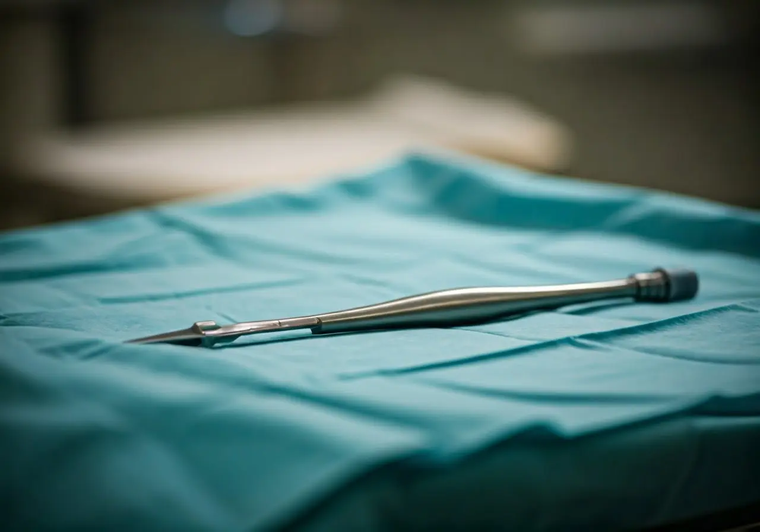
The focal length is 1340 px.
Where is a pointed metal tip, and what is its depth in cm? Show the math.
Pixel: (173, 338)
Edge pixels: (124, 342), (203, 336)
Apparent size = sqrt((203 - 124)**2 + (342 - 336)**2) = 79 px
Real size ~ 2.1 cm
Depth = focal length * real size / apparent size = 1340 * 2.1 / 79 = 35.6 cm
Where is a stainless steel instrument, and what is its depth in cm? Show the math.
Pixel: (447, 309)
Edge pixels: (128, 341), (694, 282)
Apparent size = sqrt((694 - 128)**2 + (341 - 282)**2) = 569 px
Real size ~ 16.6 cm
Depth = focal length * real size / apparent size = 1340 * 16.6 / 569 = 39.1 cm
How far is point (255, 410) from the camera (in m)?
0.309
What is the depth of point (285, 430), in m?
0.302
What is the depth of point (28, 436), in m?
0.303
